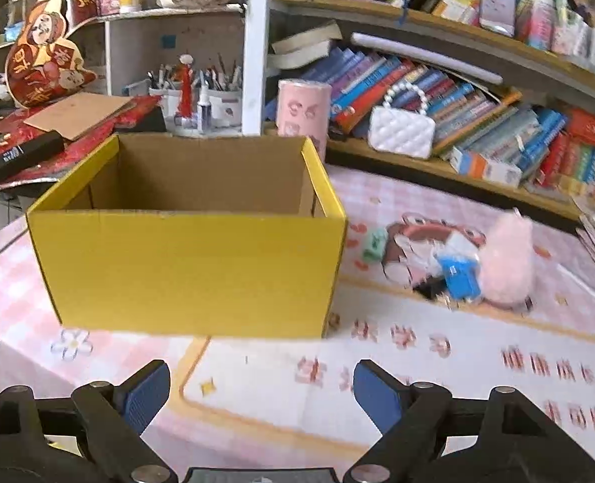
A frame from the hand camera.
the pink cylinder located at (304, 110) farther than the pink fluffy toy located at (509, 260) by:
219 millimetres
distance from camera to point (434, 52):
638 millimetres
farther from viewpoint point (154, 50) vs point (297, 367):
point (154, 50)
point (107, 50) depth beyond point (269, 268):
505 millimetres
depth diff point (498, 40) - the white mat located at (323, 407):
292 millimetres
distance from camera to point (327, 287):
292 millimetres
